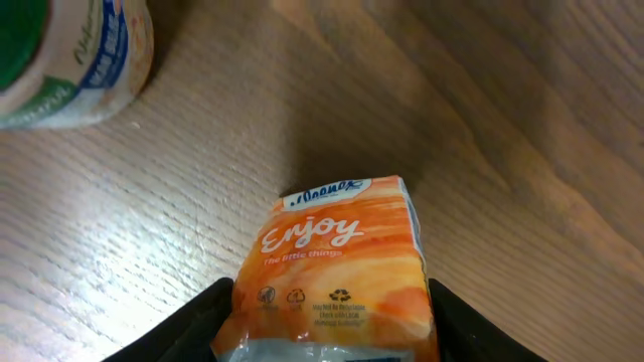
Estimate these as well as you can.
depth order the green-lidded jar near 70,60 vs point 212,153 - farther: point 212,153
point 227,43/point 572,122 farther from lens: point 572,122
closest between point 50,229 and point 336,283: point 336,283
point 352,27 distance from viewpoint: 13.4 centimetres
